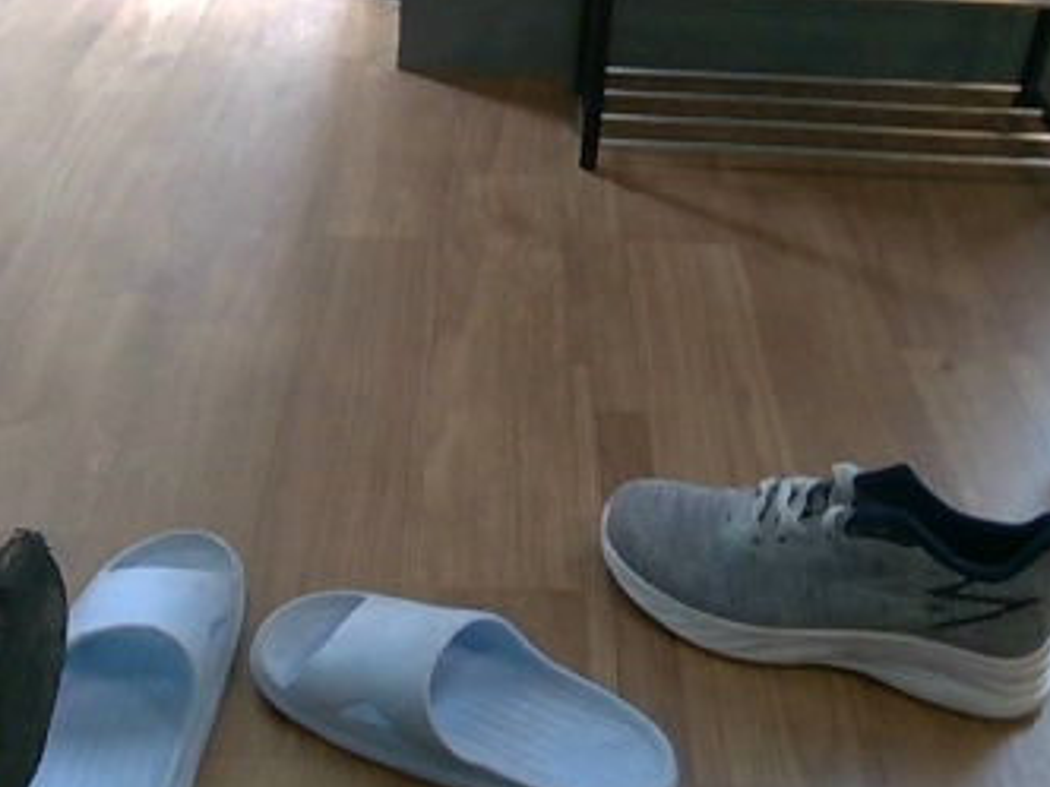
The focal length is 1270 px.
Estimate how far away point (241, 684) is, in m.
0.695
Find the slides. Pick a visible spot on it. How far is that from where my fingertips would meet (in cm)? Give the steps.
Where the fingertips would meet: pixel (561, 578), depth ≈ 10.2 cm
Slides: pixel (460, 715), depth ≈ 66.1 cm
Ahead = object depth - fingertip depth = 66.1 - 10.2 = 55.9 cm
Right of the fingertips ≈ -0.4 cm
Down from the fingertips ≈ 19.0 cm
Total distance = √(ahead² + right² + down²) = √(55.9² + (-0.4)² + 19.0²) = 59.0 cm
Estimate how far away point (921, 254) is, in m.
1.088
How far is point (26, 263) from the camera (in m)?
1.063
